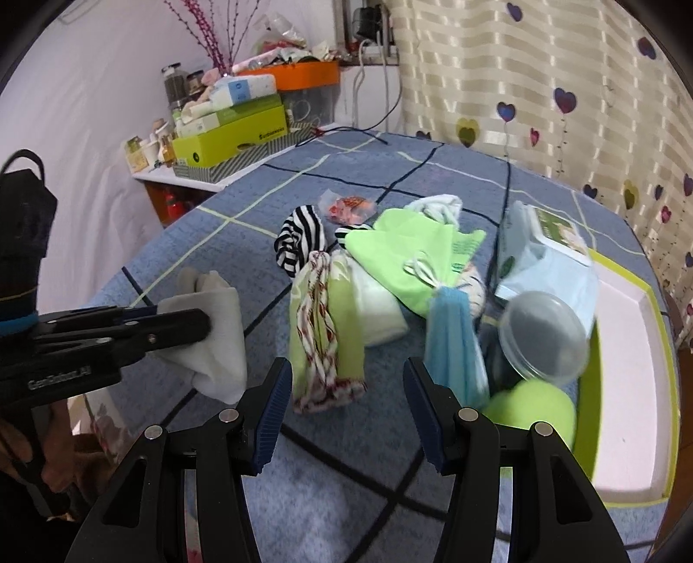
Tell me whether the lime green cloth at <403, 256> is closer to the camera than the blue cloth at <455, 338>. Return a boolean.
False
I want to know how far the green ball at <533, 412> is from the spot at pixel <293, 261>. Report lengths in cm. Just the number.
21.1
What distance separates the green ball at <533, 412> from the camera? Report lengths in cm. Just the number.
10.1
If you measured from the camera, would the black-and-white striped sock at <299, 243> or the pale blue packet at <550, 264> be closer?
pale blue packet
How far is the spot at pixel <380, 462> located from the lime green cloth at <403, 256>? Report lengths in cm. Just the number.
14.9
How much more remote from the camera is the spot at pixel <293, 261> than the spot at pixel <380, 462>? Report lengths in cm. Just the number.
8.6
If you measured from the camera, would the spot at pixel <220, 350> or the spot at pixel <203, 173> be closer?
spot at pixel <220, 350>
